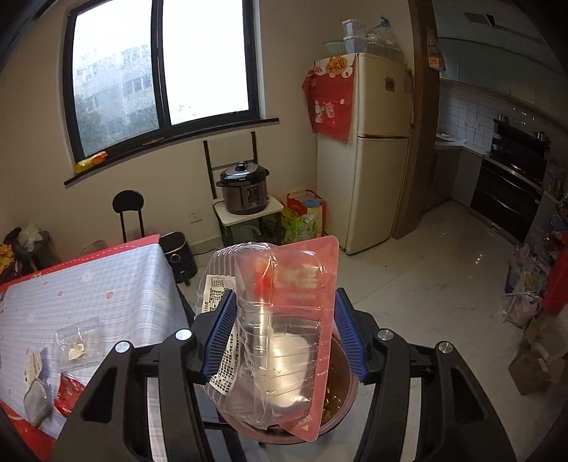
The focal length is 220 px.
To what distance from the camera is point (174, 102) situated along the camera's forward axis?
1.121 m

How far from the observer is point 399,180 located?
134.6cm

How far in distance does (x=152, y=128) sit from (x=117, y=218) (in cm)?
65.3

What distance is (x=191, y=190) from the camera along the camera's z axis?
1.387 metres

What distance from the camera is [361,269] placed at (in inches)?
56.53

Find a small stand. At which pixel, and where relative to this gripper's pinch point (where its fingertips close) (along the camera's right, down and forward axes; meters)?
[251, 217], offset (-0.182, -0.144, 1.114)

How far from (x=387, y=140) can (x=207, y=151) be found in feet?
3.723

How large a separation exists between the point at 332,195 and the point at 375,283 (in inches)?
26.46

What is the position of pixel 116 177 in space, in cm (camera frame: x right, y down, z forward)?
(-106.1, -37.3, 106.1)

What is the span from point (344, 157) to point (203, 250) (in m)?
1.236

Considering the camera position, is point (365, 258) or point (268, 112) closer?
point (268, 112)

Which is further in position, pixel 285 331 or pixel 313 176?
pixel 313 176

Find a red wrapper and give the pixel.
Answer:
(69, 393)

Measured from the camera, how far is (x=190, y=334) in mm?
73

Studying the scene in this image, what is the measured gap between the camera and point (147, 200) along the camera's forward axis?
1258 millimetres

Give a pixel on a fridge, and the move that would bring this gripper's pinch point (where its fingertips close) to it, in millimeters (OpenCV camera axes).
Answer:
(366,149), offset (464, -520, 962)

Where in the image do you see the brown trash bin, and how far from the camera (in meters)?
[341, 402], 0.270 meters

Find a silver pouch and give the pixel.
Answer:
(37,402)

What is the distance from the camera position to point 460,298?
1100mm

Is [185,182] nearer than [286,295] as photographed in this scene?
No

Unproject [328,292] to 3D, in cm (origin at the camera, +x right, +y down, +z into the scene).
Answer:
(2.5, 3.0, 11.3)

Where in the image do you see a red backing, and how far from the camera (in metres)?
(326, 284), 0.113 metres

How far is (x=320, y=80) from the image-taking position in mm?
1147
